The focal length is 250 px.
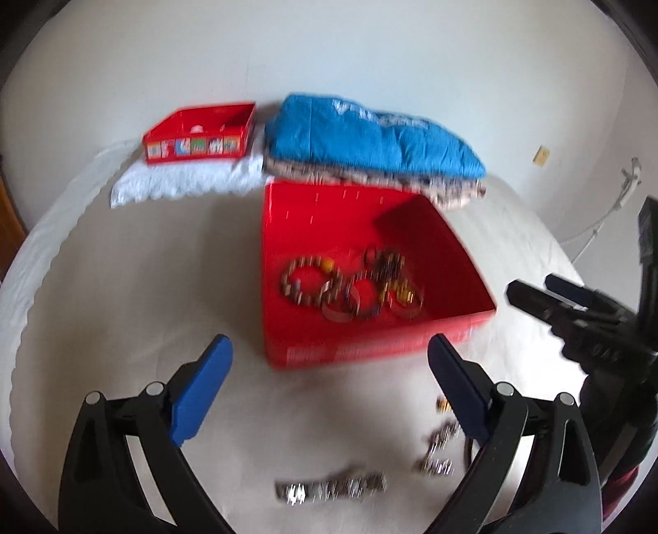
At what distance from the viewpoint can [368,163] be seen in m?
0.431

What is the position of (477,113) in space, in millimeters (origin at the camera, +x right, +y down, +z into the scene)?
(490, -525, 615)

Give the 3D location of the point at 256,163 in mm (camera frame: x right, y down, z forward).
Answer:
(-134, -193, 412)

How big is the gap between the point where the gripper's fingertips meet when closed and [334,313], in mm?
152

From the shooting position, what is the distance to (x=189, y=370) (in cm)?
7.9

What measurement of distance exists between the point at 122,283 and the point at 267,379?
0.751 ft

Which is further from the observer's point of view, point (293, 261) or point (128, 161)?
point (128, 161)

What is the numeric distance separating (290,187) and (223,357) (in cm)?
27.5

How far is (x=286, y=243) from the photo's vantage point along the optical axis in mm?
343

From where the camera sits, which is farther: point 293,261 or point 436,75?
point 436,75

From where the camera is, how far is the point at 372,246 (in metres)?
0.369

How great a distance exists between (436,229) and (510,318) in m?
0.190

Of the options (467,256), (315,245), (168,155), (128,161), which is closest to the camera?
(467,256)

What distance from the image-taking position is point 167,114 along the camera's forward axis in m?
0.506

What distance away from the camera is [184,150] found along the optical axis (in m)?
0.396

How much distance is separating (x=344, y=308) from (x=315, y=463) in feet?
0.568

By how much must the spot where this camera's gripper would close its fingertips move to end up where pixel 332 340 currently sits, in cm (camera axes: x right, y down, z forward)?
(0.1, 2.0, 6.2)

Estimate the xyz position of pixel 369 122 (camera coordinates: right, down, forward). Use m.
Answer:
(0.080, -0.304, 0.450)

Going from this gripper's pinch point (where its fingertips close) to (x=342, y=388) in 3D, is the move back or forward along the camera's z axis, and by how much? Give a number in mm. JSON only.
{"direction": "forward", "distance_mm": 97}

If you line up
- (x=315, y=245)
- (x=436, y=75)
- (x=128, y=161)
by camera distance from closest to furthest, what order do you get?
(x=315, y=245) < (x=128, y=161) < (x=436, y=75)

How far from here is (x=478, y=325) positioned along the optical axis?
24.8cm

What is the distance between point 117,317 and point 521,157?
1279mm

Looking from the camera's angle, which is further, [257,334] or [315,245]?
[315,245]

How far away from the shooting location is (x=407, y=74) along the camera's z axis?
0.526 metres

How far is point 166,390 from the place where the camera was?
0.065 metres

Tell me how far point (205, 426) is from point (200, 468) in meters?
0.044

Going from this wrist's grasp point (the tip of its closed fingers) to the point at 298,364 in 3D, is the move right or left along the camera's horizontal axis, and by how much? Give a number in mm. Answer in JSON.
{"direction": "left", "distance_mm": 30}
